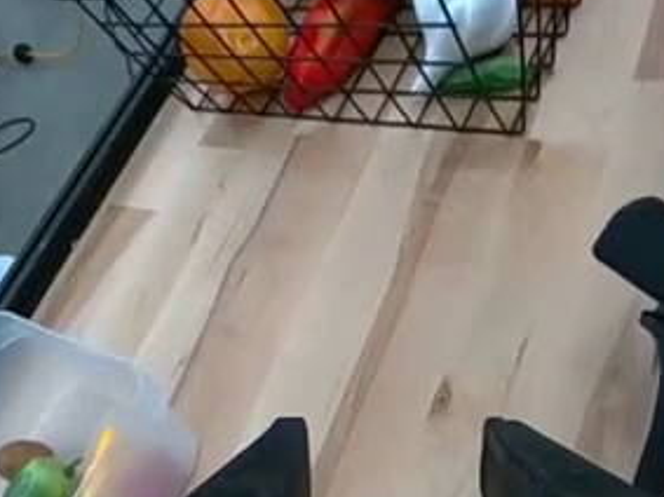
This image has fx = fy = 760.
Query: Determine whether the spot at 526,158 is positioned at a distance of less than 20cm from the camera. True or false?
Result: false
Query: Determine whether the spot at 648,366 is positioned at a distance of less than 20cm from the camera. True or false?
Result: false
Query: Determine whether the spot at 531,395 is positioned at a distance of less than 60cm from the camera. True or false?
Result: true
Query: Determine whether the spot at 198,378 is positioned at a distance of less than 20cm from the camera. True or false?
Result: false
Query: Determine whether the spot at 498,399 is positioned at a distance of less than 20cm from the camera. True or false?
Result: false
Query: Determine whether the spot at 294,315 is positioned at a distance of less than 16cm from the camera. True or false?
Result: false
